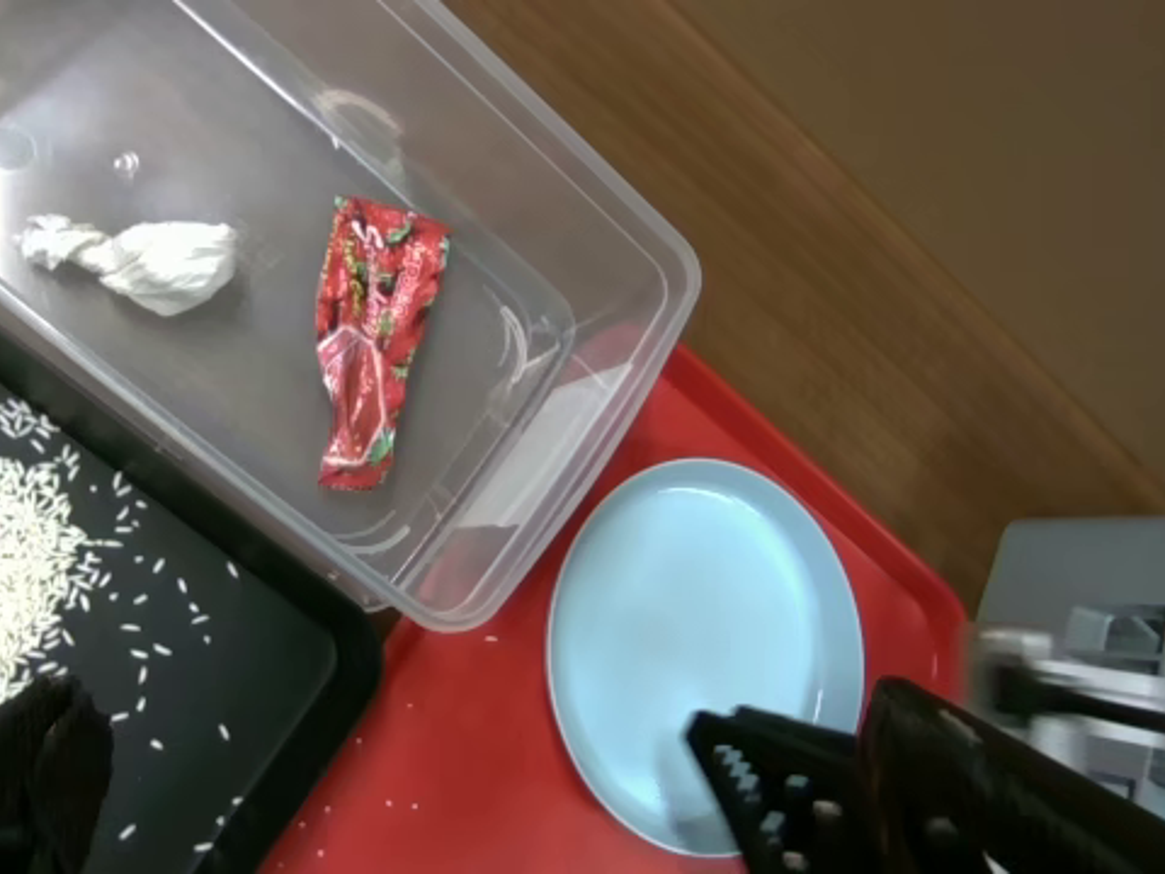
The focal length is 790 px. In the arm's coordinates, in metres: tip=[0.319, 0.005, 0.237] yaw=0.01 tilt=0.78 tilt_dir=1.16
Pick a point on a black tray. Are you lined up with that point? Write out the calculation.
Black tray: at (280, 680)
Going straight down, the gripper lands at: (252, 656)
Gap right in the picture ~ 0.012 m
Gap up in the picture ~ -0.010 m
Picture right, in the arm's axes = (cos(yaw), sin(yaw)) = (cos(0.01), sin(0.01)) = (1.000, 0.010)
Picture up, in the arm's axes = (-sin(yaw), cos(yaw)) = (-0.010, 1.000)
Move = gap right * picture right + gap up * picture up = 0.012 * (1.000, 0.010) + (-0.010) * (-0.010, 1.000) = (0.012, -0.010) m
Goal = tip + move = (0.319, 0.005) + (0.012, -0.010) = (0.331, -0.005) m
Length of the move = sqrt(0.012**2 + (-0.010)**2) = 0.016 m
Lined up (within 0.02 m)? 0.016 < 0.02, so yes
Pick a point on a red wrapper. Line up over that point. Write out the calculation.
Red wrapper: at (389, 246)
Going straight down, the gripper lands at: (252, 656)
Gap right in the picture ~ 0.046 m
Gap up in the picture ~ 0.183 m
Picture right, in the arm's axes = (cos(yaw), sin(yaw)) = (cos(0.01), sin(0.01)) = (1.000, 0.010)
Picture up, in the arm's axes = (-sin(yaw), cos(yaw)) = (-0.010, 1.000)
Move = gap right * picture right + gap up * picture up = 0.046 * (1.000, 0.010) + 0.183 * (-0.010, 1.000) = (0.044, 0.183) m
Goal = tip + move = (0.319, 0.005) + (0.044, 0.183) = (0.363, 0.188) m
Length of the move = sqrt(0.044**2 + 0.183**2) = 0.188 m
Lined up before moving (within 0.02 m)? 0.188 >= 0.02, so no
